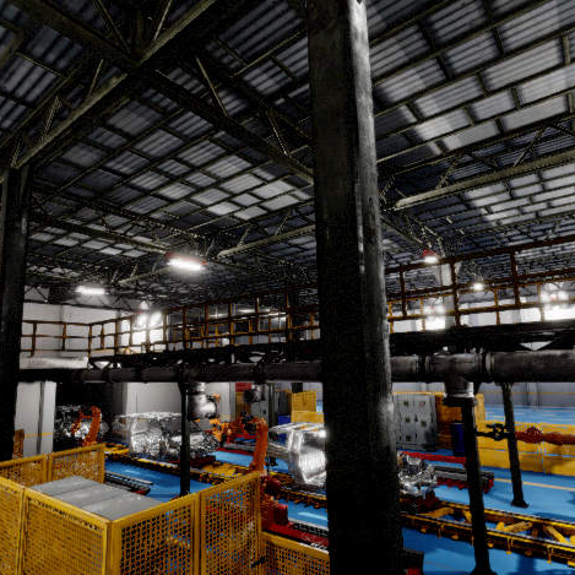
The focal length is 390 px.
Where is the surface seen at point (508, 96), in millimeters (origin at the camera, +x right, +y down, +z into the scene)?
(4757, -4096, 8509)

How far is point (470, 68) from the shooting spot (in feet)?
25.2

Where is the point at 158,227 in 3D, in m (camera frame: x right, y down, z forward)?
(-5.02, -2.31, 15.60)

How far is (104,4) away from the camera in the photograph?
226 inches

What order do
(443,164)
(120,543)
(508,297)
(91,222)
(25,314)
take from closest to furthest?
(120,543), (443,164), (91,222), (25,314), (508,297)

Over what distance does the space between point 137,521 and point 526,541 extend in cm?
720

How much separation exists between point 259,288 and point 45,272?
1312cm

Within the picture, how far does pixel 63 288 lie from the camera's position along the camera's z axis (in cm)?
2653

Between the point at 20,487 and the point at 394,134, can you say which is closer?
the point at 20,487

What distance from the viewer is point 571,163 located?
11316 millimetres

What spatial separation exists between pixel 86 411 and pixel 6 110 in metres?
9.24

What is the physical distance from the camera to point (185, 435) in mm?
11379

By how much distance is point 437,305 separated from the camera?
103 feet

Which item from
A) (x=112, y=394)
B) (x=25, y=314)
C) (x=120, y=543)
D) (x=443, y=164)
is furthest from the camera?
(x=25, y=314)

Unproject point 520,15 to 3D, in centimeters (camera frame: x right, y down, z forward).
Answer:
(384, -446, 656)

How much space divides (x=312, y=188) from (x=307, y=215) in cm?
210

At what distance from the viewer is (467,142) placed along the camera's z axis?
10271 millimetres

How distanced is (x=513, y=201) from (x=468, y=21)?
9.15 m

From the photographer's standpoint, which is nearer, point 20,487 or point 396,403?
point 20,487

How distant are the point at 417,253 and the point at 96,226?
14.0m

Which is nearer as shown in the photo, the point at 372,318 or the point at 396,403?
the point at 372,318

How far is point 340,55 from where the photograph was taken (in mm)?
3435

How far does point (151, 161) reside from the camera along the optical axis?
10.7 m
